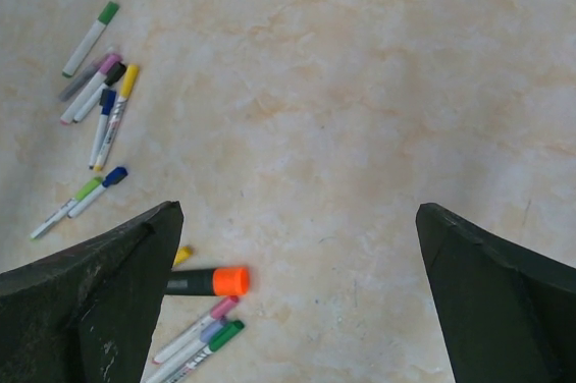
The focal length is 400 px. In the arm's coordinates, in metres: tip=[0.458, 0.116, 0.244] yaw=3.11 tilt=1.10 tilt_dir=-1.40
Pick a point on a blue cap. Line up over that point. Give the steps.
Blue cap: pixel (119, 173)
Going straight down, the gripper lands at: (398, 220)
Gap right in the picture ≈ -0.326 m
Gap up in the picture ≈ 0.058 m
Picture right, in the arm's axes = (cos(yaw), sin(yaw)) = (cos(3.11), sin(3.11)) = (-1.000, 0.032)
Picture up, in the arm's axes = (-sin(yaw), cos(yaw)) = (-0.032, -1.000)
Move = gap right × picture right + gap up × picture up = -0.326 × (-1.000, 0.032) + 0.058 × (-0.032, -1.000) = (0.324, -0.068) m
New position = tip + move = (0.458, 0.116) + (0.324, -0.068) = (0.782, 0.048) m
Distance to move = √(0.324² + (-0.068)²) = 0.331 m
Lined up before the move (within 0.02 m)? 0.331 ≥ 0.02, so no
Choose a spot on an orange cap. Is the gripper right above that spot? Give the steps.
Orange cap: pixel (230, 280)
Going straight down, the gripper lands at: (398, 220)
Gap right in the picture ≈ -0.164 m
Gap up in the picture ≈ -0.057 m
Picture right, in the arm's axes = (cos(yaw), sin(yaw)) = (cos(3.11), sin(3.11)) = (-1.000, 0.032)
Picture up, in the arm's axes = (-sin(yaw), cos(yaw)) = (-0.032, -1.000)
Move = gap right × picture right + gap up × picture up = -0.164 × (-1.000, 0.032) + (-0.057) × (-0.032, -1.000) = (0.166, 0.052) m
New position = tip + move = (0.458, 0.116) + (0.166, 0.052) = (0.624, 0.168) m
Distance to move = √(0.166² + 0.052²) = 0.174 m
Lined up (within 0.02 m)? 0.174 ≥ 0.02, so no
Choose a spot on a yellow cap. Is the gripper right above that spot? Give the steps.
Yellow cap: pixel (133, 69)
Going straight down, the gripper lands at: (398, 220)
Gap right in the picture ≈ -0.317 m
Gap up in the picture ≈ 0.186 m
Picture right, in the arm's axes = (cos(yaw), sin(yaw)) = (cos(3.11), sin(3.11)) = (-1.000, 0.032)
Picture up, in the arm's axes = (-sin(yaw), cos(yaw)) = (-0.032, -1.000)
Move = gap right × picture right + gap up × picture up = -0.317 × (-1.000, 0.032) + 0.186 × (-0.032, -1.000) = (0.311, -0.196) m
New position = tip + move = (0.458, 0.116) + (0.311, -0.196) = (0.769, -0.080) m
Distance to move = √(0.311² + (-0.196)²) = 0.368 m
Lined up (within 0.02 m)? 0.368 ≥ 0.02, so no
